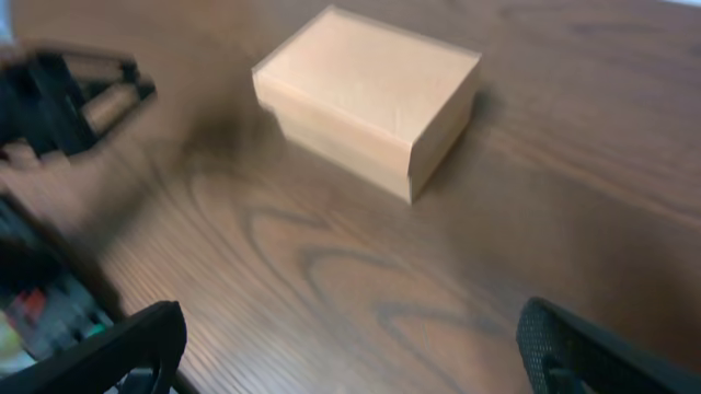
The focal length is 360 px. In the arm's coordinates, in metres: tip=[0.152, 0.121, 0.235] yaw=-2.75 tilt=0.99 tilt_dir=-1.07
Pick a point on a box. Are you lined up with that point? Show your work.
Box: pixel (366, 87)
Spot straight below the gripper: (393, 385)
Offset right in the image ≈ -0.007 m
Offset up in the image ≈ 0.248 m
Image right, in the arm's axes = (cos(yaw), sin(yaw)) = (cos(-2.75), sin(-2.75)) = (-0.924, -0.382)
Image up, in the arm's axes = (-sin(yaw), cos(yaw)) = (0.382, -0.924)
Move = offset right × image right + offset up × image up = -0.007 × (-0.924, -0.382) + 0.248 × (0.382, -0.924) = (0.101, -0.226) m
Target = tip + move = (0.152, 0.121) + (0.101, -0.226) = (0.253, -0.105) m
Distance to move = √(0.101² + (-0.226)²) = 0.248 m
Lined up (within 0.02 m)? 0.248 ≥ 0.02, so no
